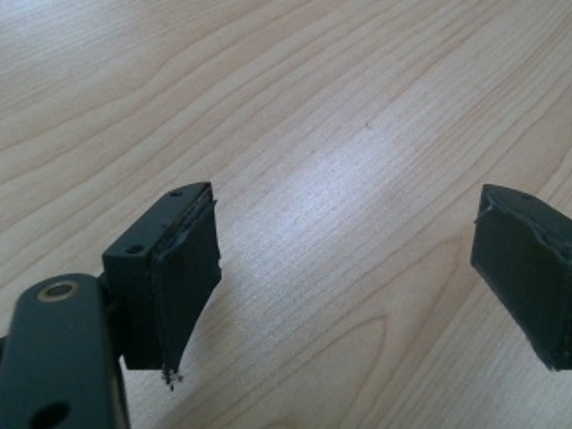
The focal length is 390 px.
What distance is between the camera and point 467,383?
111 millimetres

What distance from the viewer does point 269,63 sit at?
16.0 cm

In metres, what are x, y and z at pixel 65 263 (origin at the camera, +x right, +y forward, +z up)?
(-0.066, 0.123, -0.015)

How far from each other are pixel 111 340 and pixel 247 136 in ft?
0.312

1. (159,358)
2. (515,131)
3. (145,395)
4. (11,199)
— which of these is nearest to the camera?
(159,358)

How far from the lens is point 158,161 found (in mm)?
139

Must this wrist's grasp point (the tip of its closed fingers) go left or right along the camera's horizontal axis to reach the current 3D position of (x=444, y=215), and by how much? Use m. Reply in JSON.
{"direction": "right", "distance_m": 0.042}

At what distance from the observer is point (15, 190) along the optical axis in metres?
0.132

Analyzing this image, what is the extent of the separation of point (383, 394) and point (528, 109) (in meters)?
0.131

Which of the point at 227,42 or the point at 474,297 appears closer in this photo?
the point at 474,297

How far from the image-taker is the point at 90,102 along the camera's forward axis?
14.8 centimetres

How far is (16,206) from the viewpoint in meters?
0.130

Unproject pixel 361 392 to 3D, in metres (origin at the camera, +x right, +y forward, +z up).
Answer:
(0.022, 0.110, -0.051)

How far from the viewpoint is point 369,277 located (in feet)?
0.405

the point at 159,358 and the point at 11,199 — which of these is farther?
the point at 11,199

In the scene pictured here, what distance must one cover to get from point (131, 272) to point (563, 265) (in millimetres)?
78

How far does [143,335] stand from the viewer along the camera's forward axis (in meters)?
0.075

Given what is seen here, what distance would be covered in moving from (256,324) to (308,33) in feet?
0.410

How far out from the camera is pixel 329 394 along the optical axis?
0.358 ft

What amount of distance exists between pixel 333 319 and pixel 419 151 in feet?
0.238

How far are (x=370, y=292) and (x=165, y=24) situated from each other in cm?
13.8

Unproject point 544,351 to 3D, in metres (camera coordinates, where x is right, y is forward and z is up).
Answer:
(0.052, 0.074, -0.028)

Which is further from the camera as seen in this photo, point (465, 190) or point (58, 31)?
point (58, 31)

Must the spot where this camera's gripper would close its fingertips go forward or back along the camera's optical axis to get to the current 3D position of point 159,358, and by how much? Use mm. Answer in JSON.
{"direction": "back", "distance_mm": 30}

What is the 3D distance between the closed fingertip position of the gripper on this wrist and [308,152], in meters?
0.041

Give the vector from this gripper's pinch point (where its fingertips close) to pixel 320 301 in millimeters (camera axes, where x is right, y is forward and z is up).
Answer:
(-4, 13, -31)

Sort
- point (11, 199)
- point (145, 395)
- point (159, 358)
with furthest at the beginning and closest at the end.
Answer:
point (11, 199)
point (145, 395)
point (159, 358)
